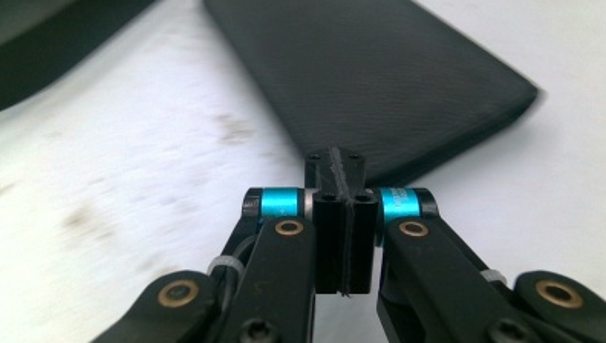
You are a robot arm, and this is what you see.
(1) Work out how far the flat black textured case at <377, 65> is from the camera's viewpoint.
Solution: 15.2 cm
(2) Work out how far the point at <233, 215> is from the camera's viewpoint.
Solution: 13.3 cm
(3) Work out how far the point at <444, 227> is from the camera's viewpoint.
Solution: 8.0 cm
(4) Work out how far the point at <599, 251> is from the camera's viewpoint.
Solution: 11.0 cm
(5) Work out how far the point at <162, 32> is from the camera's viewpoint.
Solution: 21.1 cm
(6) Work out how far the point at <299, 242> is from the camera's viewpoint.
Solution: 6.9 cm
